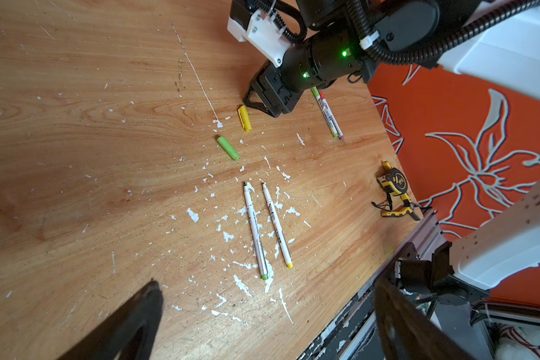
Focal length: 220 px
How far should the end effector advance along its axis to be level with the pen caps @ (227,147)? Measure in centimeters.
Around 25.2 centimeters.

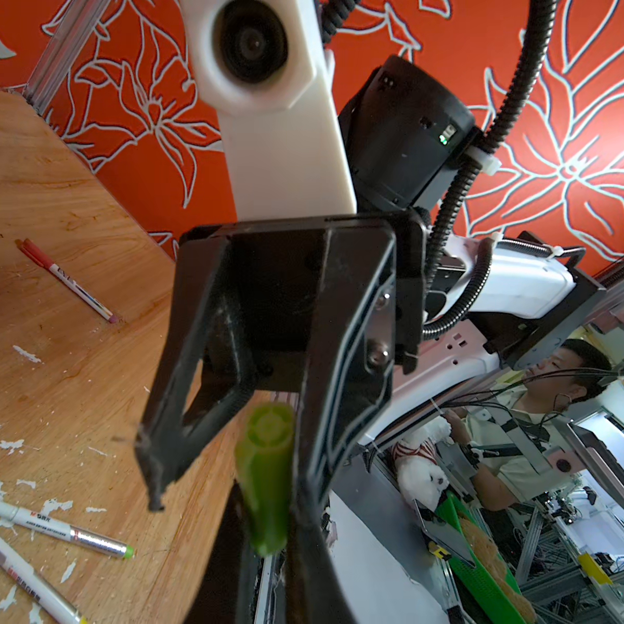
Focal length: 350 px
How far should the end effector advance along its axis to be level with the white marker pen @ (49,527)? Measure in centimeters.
Around 11.0 centimeters.

